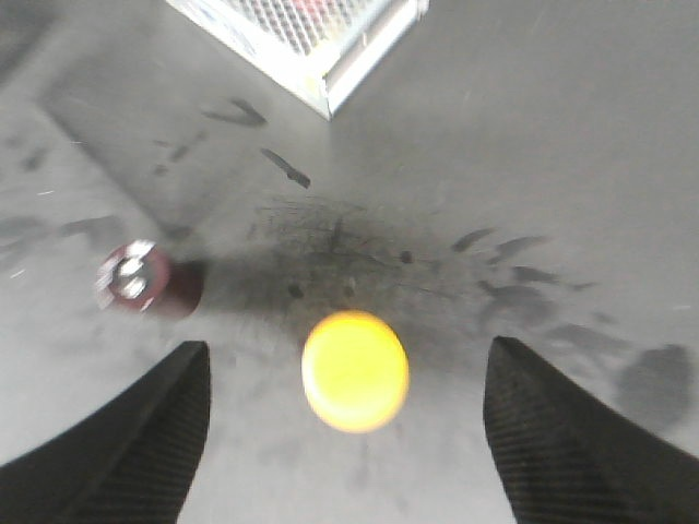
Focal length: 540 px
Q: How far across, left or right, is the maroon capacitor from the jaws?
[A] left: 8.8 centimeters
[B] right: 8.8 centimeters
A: [A]
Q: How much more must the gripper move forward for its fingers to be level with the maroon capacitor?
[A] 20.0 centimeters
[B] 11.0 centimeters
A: [B]
